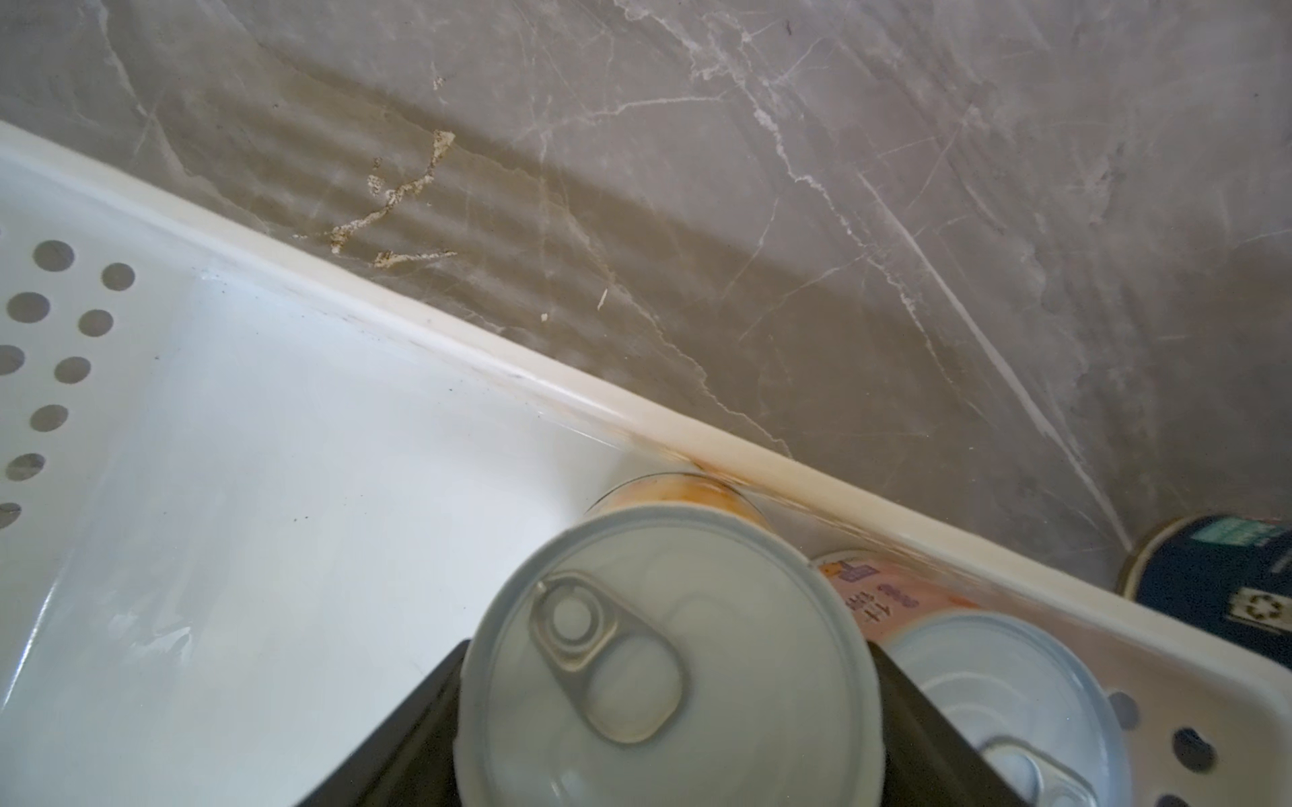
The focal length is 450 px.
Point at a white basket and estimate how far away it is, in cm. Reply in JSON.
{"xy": [311, 458], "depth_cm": 16.4}
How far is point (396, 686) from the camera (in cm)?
16.2
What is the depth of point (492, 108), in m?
0.179
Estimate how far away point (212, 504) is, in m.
0.162
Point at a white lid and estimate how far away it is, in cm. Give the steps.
Position in the image: (724, 696)
Edges: (467, 655), (869, 655)
Size in the image = 869 - 467 = 402 px
Physical size: about 7.2 cm
Distance = focal length * physical size / size in the image = 450 * 7.2 / 402 = 8.1 cm
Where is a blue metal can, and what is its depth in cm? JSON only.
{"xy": [1186, 575], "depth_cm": 16.9}
